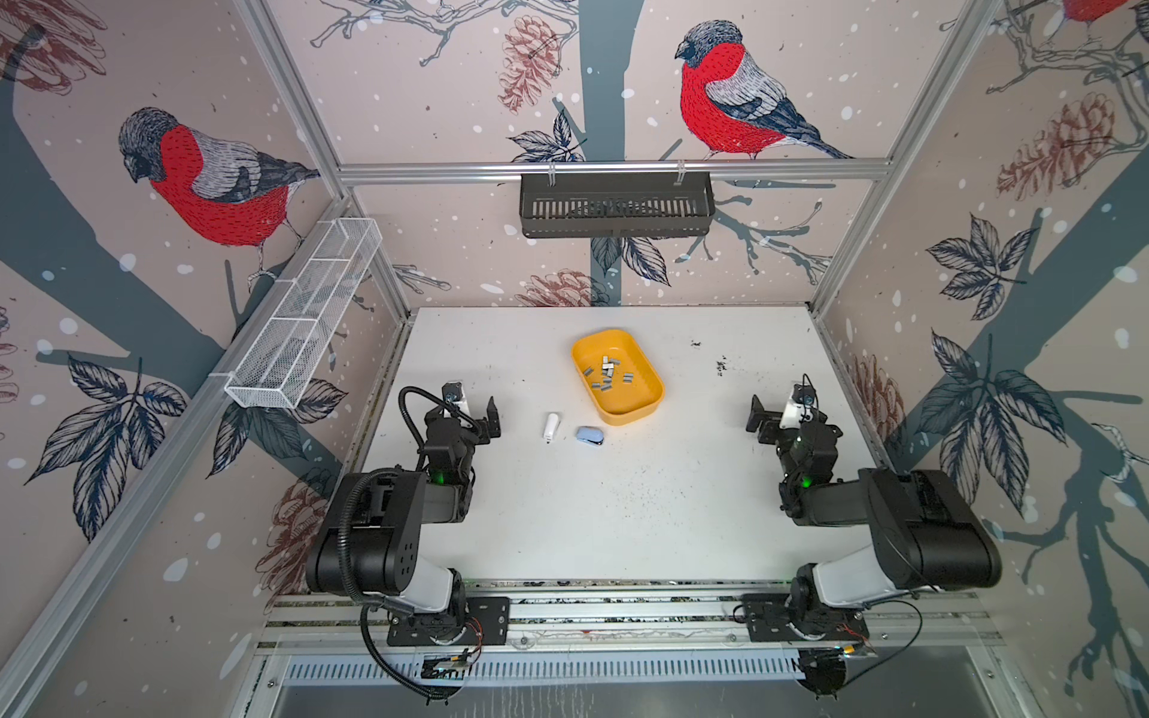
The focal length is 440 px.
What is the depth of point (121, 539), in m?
0.493
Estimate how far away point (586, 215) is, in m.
1.062
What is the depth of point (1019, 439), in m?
0.667
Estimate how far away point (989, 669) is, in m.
0.704
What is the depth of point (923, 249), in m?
0.852
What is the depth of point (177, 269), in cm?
61.3
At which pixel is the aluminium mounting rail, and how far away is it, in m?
(669, 630), 0.743 m
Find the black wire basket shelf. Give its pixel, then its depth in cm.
(567, 208), 108.1 cm
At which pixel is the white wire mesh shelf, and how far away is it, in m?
(276, 366), 0.719 m
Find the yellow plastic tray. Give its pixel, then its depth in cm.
(622, 383), 107.8 cm
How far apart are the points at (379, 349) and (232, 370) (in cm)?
53.0
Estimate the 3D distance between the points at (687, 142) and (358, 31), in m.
0.650
